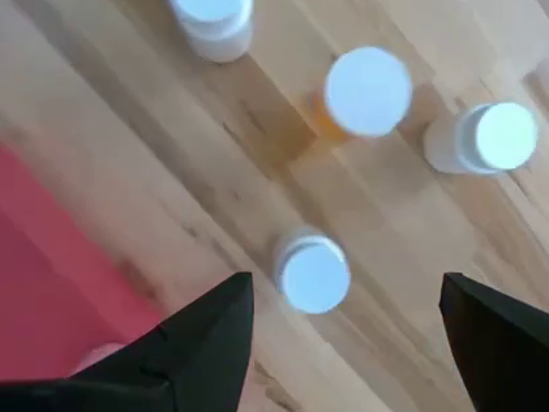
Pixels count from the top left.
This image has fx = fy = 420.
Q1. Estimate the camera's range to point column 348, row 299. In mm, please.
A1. 291 millimetres

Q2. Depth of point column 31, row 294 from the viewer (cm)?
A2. 28.0 centimetres

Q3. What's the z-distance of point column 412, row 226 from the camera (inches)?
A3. 11.4 inches

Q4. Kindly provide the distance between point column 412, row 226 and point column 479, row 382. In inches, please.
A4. 8.5 inches

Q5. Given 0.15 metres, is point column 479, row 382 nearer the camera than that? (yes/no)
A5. Yes

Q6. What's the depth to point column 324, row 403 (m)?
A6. 0.296 metres

